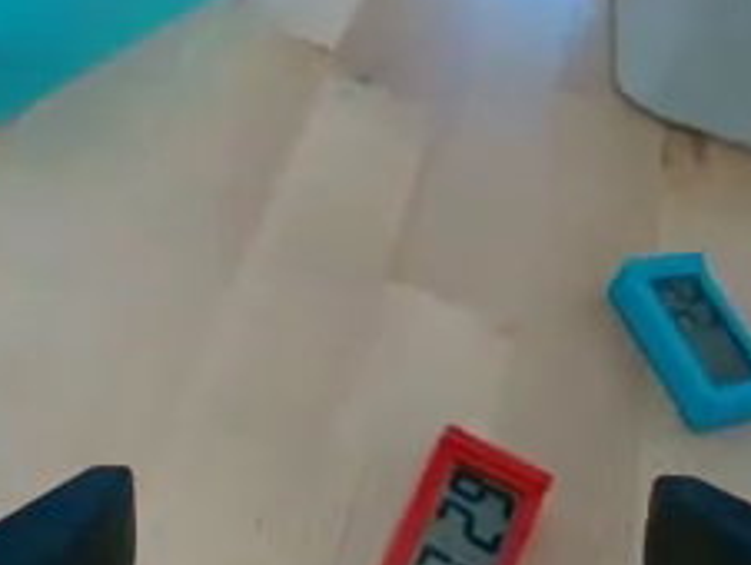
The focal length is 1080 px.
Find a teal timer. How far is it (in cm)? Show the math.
Position in the image: (692, 340)
Edge pixels: (645, 256), (750, 422)
Size in pixels = √((750 - 645)² + (422 - 256)²) = 196 px
Real size ≈ 6.6 cm
Distance = focal length × real size / size in pixels = 1080 × 6.6 / 196 = 36.4 cm
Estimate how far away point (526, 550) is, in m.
0.311
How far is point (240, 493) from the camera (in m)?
0.304
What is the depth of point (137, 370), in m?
0.323
